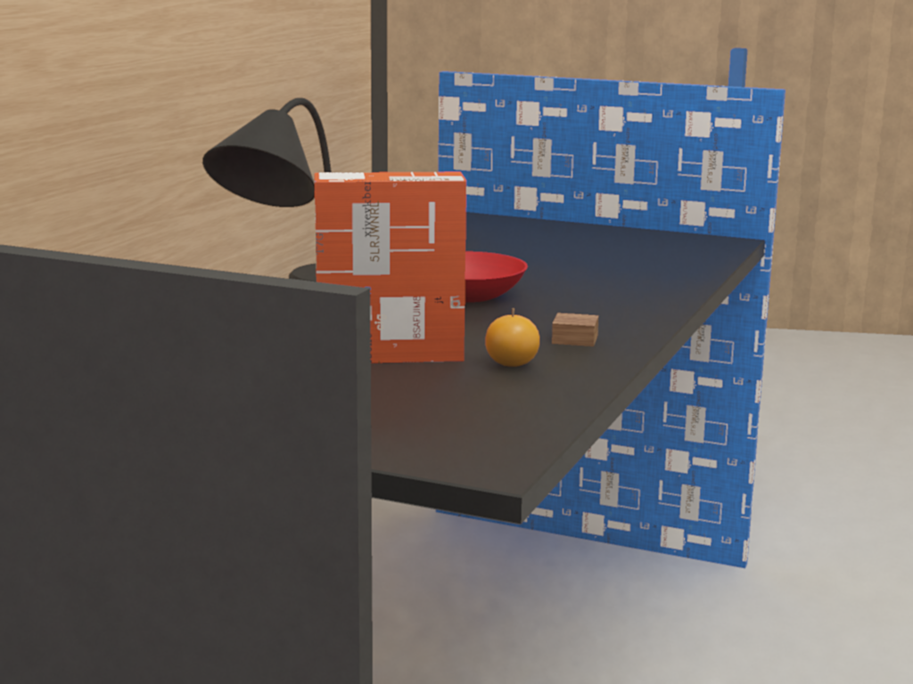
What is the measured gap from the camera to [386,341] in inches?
63.71

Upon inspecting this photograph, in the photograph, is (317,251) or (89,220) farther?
(89,220)

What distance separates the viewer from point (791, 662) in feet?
7.10

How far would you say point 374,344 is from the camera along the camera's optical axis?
1618 millimetres

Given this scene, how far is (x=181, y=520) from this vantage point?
0.96m

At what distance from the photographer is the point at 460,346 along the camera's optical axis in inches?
64.18

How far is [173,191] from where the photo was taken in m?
1.99

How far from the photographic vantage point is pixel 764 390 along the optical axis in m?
3.45

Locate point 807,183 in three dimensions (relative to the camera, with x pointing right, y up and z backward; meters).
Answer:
(0.991, 0.447, -3.859)

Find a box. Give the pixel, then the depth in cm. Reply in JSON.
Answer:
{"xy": [398, 256], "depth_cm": 159.0}

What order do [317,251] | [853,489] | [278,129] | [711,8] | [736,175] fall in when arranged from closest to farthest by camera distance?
1. [317,251]
2. [278,129]
3. [736,175]
4. [853,489]
5. [711,8]

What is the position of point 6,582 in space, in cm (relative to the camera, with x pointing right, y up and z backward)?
(-34.3, -18.4, -104.1)

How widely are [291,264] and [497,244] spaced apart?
363 mm

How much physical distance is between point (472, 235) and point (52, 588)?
4.528ft

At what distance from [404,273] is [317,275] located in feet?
0.33

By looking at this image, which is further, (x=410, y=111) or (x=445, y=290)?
(x=410, y=111)

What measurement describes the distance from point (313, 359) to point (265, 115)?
3.002 ft

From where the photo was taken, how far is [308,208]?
93.43 inches
